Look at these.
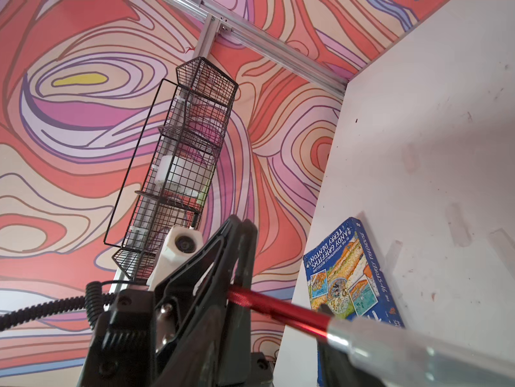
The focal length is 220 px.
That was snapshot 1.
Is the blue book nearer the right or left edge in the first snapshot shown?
right
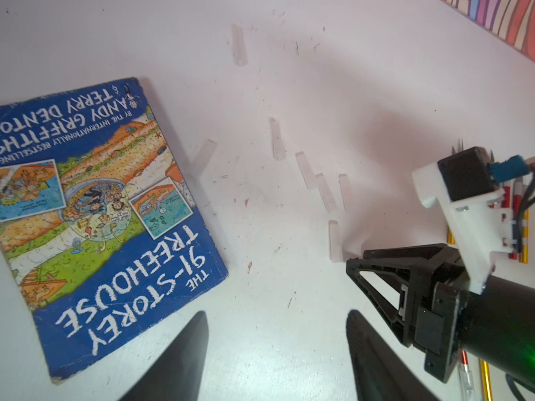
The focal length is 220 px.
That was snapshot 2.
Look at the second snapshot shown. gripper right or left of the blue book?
right
